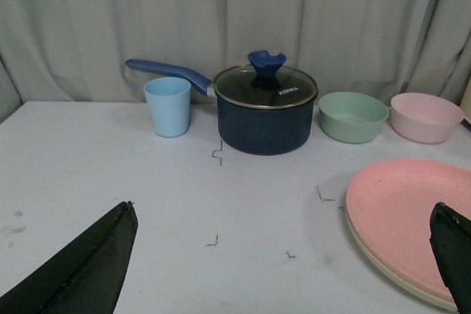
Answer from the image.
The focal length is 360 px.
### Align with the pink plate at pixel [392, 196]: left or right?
right

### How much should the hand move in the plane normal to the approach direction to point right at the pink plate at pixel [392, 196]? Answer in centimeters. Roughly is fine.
right: 19 centimeters, down: 25 centimeters

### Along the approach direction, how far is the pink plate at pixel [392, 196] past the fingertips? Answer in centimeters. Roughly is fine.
around 29 centimeters

